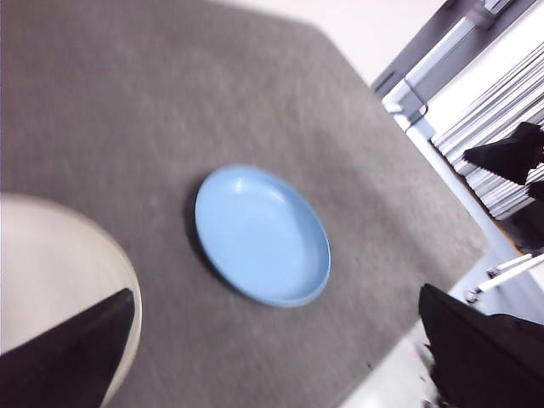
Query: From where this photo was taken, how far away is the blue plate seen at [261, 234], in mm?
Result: 509
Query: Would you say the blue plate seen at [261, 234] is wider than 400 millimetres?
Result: nope
